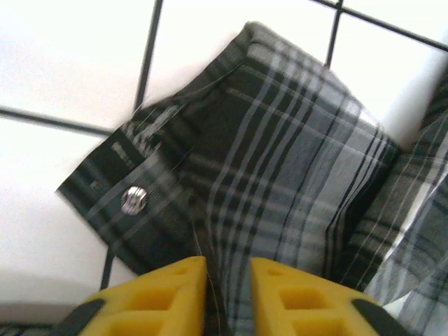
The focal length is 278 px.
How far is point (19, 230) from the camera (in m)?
0.130
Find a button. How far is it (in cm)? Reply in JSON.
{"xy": [133, 199], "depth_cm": 13.9}
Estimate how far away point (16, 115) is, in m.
0.127
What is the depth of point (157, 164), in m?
0.141
